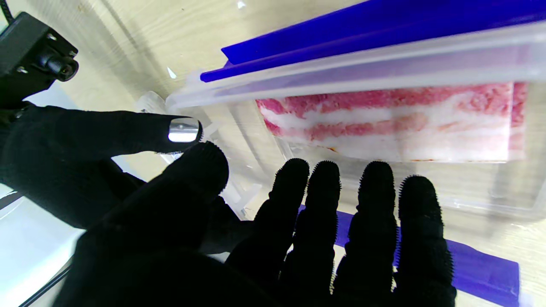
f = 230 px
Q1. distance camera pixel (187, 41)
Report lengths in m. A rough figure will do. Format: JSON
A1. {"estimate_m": 0.18}

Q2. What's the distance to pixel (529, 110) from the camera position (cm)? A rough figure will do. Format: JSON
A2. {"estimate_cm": 9}

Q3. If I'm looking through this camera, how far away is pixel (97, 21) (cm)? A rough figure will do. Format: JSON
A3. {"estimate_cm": 24}

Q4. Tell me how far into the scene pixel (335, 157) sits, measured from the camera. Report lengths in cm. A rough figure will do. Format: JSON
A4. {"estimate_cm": 17}

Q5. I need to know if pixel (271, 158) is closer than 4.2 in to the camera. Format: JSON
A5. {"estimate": false}

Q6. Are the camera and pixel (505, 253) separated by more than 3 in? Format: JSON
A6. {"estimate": true}

